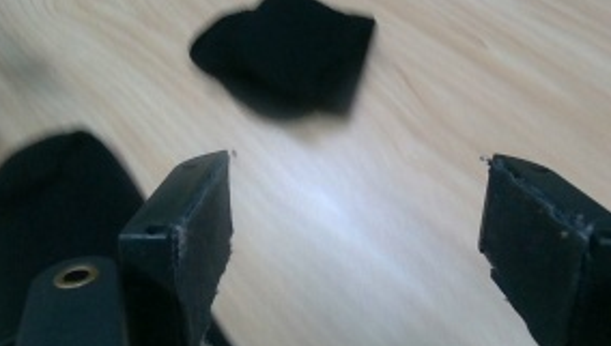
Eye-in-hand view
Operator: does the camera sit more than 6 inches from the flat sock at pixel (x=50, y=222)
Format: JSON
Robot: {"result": true}
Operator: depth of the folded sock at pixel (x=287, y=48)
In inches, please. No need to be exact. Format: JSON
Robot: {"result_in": 10}
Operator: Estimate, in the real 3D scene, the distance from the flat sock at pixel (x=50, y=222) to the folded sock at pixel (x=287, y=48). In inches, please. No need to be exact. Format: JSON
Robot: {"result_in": 6}
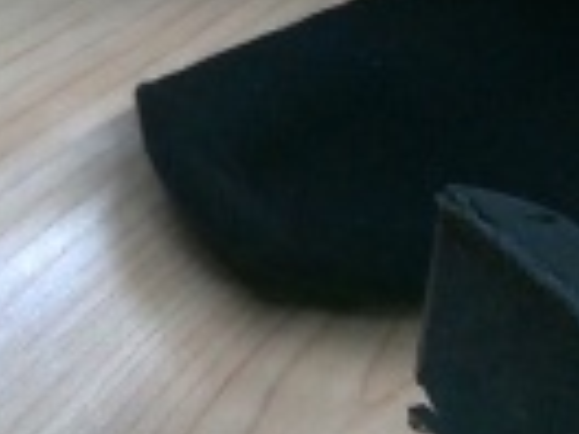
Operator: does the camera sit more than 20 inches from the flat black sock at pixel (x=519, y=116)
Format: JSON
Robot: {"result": false}
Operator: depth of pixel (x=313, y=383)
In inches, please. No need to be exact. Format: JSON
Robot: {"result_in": 6}
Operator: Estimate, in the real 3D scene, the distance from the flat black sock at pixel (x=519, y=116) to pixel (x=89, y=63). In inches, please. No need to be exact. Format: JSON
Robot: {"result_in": 4}
